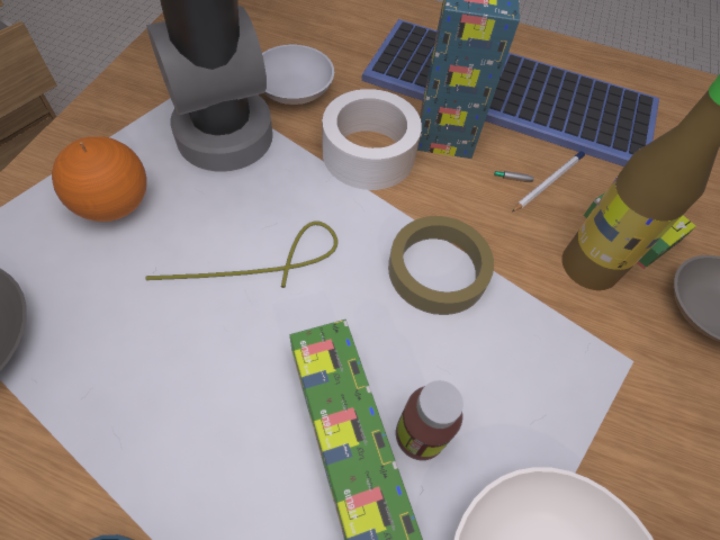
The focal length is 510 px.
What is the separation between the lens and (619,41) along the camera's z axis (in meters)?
1.836

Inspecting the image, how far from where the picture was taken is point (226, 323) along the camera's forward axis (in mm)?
469

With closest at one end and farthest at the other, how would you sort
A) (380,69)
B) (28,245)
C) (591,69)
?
(28,245) < (380,69) < (591,69)

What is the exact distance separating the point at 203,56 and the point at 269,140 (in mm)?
134

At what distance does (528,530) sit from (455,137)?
0.391m

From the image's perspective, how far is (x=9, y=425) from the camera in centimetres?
41.2

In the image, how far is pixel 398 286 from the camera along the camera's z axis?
19.13 inches

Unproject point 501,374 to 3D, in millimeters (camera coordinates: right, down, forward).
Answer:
(126, 93, 459)

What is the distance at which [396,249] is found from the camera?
49.4cm

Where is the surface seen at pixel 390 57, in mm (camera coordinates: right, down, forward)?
(40, -272, 658)

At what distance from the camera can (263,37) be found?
69.1 cm

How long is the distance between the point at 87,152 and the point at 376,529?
40.2cm

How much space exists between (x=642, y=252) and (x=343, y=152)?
0.973 ft

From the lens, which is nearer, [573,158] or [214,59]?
[214,59]

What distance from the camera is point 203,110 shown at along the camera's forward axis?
51.6cm

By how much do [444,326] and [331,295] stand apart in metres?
0.111

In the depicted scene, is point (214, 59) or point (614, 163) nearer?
point (214, 59)

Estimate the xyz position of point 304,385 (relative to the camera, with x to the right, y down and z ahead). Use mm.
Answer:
(-44, 90, 403)

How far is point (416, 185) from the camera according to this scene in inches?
22.46

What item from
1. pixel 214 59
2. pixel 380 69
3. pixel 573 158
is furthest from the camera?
pixel 380 69

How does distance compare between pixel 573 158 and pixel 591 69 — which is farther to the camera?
pixel 591 69

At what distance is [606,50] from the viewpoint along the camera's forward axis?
0.722 m

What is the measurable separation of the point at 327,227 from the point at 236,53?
18.4cm
